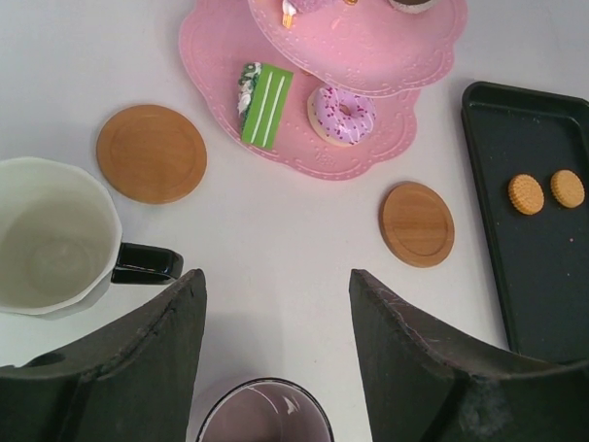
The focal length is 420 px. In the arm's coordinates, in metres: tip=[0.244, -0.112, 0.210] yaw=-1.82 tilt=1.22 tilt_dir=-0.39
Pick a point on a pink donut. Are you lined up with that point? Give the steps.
Pink donut: pixel (341, 111)
Going straight down, the gripper lands at: (192, 326)
Offset right in the picture ≈ 0.126 m
Offset up in the picture ≈ 0.202 m
Picture right, in the arm's axes = (cos(yaw), sin(yaw)) = (cos(-1.82), sin(-1.82)) = (-0.247, -0.969)
Picture up, in the arm's axes = (-sin(yaw), cos(yaw)) = (0.969, -0.247)
Move = offset right · picture right + offset up · picture up = 0.126 · (-0.247, -0.969) + 0.202 · (0.969, -0.247) = (0.165, -0.172) m
Target = tip + move = (0.244, -0.112) + (0.165, -0.172) = (0.409, -0.284) m
Length of the move = √(0.165² + (-0.172)²) = 0.238 m
Lined up (within 0.02 m)? 0.238 ≥ 0.02, so no
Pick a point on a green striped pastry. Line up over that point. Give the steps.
Green striped pastry: pixel (263, 79)
Going straight down, the gripper lands at: (192, 326)
Offset right in the picture ≈ 0.043 m
Offset up in the picture ≈ 0.206 m
Picture right, in the arm's axes = (cos(yaw), sin(yaw)) = (cos(-1.82), sin(-1.82)) = (-0.247, -0.969)
Picture up, in the arm's axes = (-sin(yaw), cos(yaw)) = (0.969, -0.247)
Move = offset right · picture right + offset up · picture up = 0.043 · (-0.247, -0.969) + 0.206 · (0.969, -0.247) = (0.189, -0.093) m
Target = tip + move = (0.244, -0.112) + (0.189, -0.093) = (0.433, -0.205) m
Length of the move = √(0.189² + (-0.093)²) = 0.211 m
Lined up already (within 0.02 m)? 0.211 ≥ 0.02, so no
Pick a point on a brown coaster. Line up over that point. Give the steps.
Brown coaster: pixel (152, 161)
Going straight down, the gripper lands at: (192, 326)
Offset right in the picture ≈ -0.042 m
Offset up in the picture ≈ 0.134 m
Picture right, in the arm's axes = (cos(yaw), sin(yaw)) = (cos(-1.82), sin(-1.82)) = (-0.247, -0.969)
Picture up, in the arm's axes = (-sin(yaw), cos(yaw)) = (0.969, -0.247)
Move = offset right · picture right + offset up · picture up = -0.042 · (-0.247, -0.969) + 0.134 · (0.969, -0.247) = (0.140, 0.008) m
Target = tip + move = (0.244, -0.112) + (0.140, 0.008) = (0.384, -0.104) m
Length of the move = √(0.140² + 0.008²) = 0.140 m
Lined up already (within 0.02 m)? 0.140 ≥ 0.02, so no
